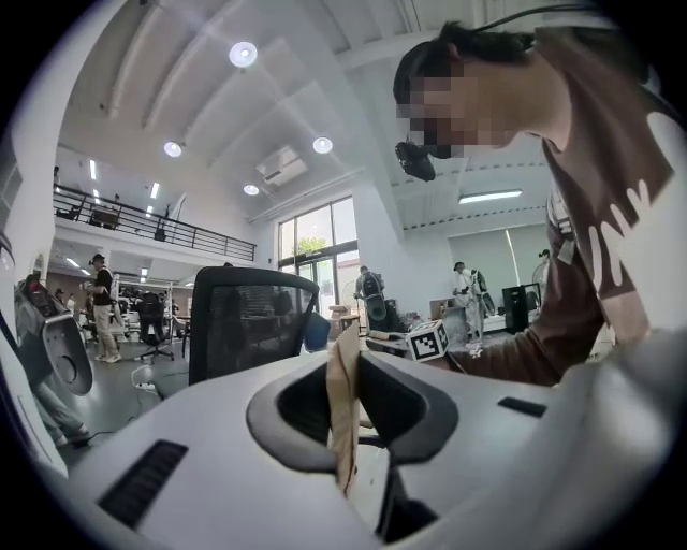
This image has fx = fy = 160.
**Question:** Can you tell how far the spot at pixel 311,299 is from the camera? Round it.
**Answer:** About 25 in.

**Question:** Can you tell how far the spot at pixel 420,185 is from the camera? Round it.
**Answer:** About 88 in.

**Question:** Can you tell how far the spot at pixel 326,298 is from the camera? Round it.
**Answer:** About 199 in.

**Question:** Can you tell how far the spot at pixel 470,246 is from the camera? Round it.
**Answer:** About 139 in.

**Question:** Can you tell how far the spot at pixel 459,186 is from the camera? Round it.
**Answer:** About 83 in.

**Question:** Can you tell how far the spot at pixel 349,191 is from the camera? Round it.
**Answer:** About 200 in.

